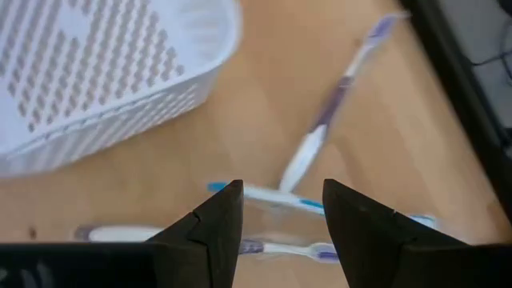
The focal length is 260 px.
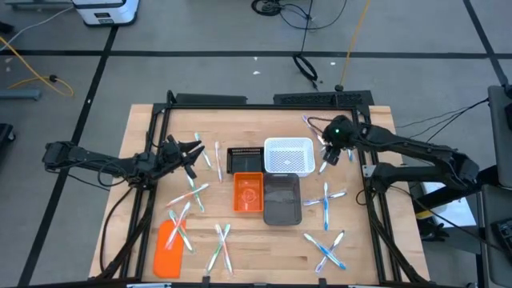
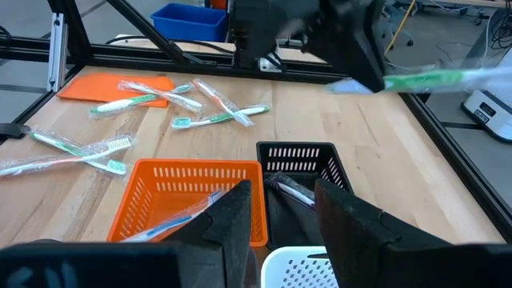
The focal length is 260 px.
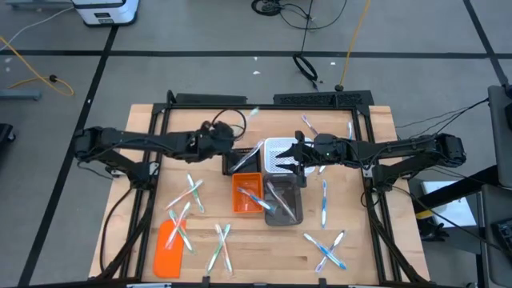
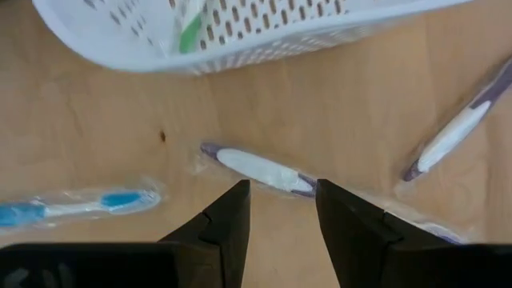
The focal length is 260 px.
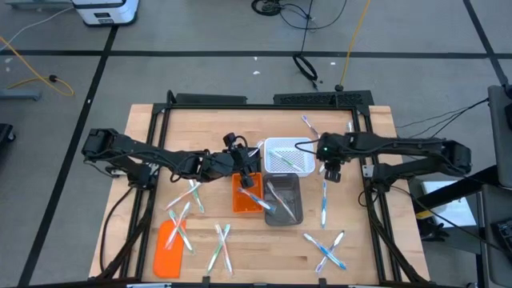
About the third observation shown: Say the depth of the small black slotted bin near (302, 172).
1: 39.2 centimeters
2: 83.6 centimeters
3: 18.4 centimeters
1
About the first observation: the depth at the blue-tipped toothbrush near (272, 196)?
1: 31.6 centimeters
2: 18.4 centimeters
2
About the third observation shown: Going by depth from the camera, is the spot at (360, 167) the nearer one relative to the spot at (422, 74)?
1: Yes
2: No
2
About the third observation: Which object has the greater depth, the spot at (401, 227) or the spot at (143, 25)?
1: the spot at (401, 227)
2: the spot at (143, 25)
2
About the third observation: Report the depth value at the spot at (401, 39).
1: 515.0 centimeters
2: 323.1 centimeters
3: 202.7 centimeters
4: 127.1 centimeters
2
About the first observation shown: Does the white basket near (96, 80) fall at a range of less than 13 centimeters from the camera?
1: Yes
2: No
2
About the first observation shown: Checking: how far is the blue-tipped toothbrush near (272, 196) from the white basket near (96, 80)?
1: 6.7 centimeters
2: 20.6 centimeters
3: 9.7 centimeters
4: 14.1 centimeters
4
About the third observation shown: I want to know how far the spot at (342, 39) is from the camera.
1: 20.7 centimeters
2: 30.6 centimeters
1
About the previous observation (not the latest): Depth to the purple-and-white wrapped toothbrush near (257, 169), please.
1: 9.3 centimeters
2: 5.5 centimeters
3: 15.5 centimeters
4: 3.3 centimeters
3
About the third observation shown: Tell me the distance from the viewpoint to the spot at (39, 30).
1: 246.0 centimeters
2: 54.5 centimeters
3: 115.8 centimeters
1
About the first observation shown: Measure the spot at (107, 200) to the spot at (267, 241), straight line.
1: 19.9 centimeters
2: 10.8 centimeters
2
